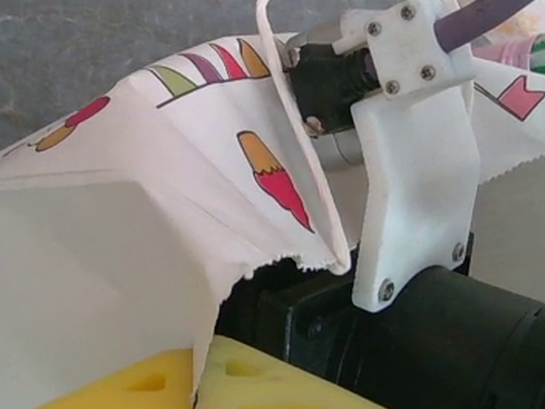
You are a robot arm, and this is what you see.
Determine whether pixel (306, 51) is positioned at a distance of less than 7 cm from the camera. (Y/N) N
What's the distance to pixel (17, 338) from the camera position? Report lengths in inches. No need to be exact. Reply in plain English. The camera is separated from pixel (17, 338) by 5 in.
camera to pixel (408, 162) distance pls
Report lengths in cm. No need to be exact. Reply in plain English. The distance from the camera to pixel (408, 162) is 15 cm.
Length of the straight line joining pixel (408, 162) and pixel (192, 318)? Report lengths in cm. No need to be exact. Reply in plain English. Pixel (408, 162) and pixel (192, 318) sit about 8 cm from each other.
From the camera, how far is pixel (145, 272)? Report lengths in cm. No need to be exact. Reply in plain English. In this image, the depth of pixel (145, 272) is roughly 10 cm.
